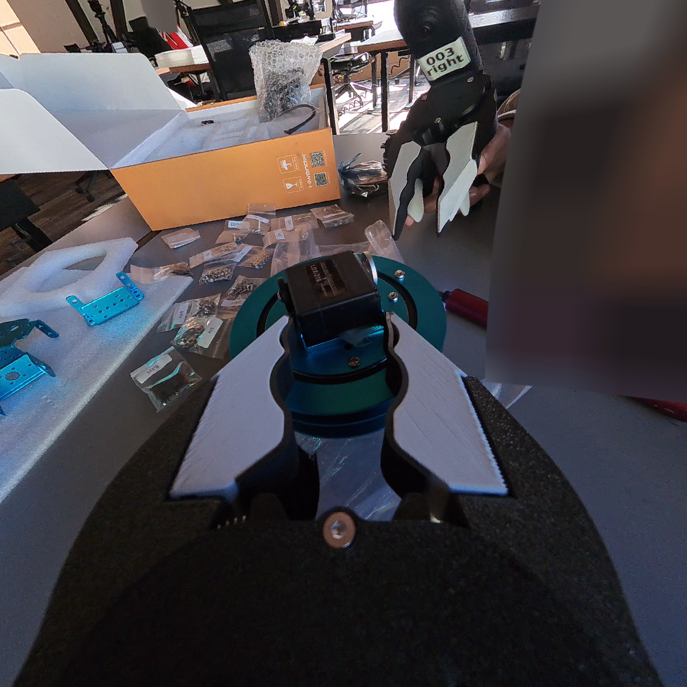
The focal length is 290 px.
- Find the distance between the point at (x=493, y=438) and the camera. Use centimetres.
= 7.3
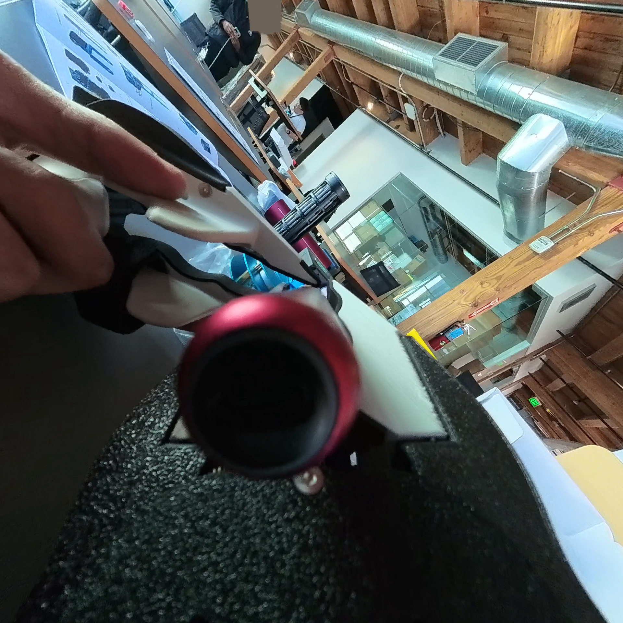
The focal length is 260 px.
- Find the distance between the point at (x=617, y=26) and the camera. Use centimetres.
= 205.8
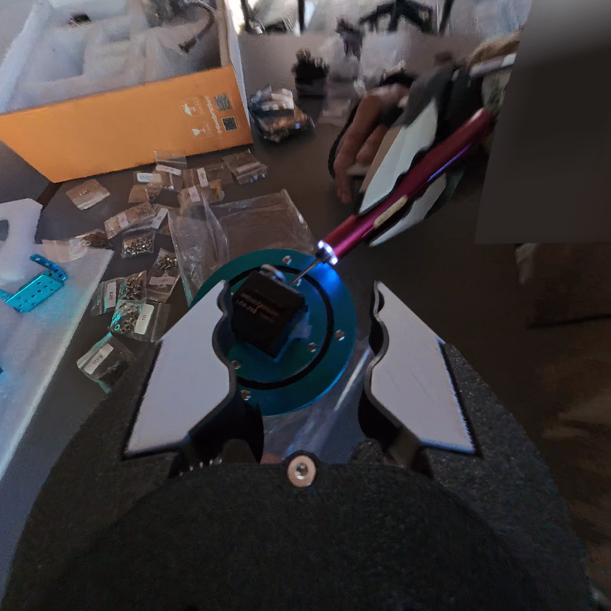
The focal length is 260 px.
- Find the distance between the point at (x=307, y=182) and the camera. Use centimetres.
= 32.7
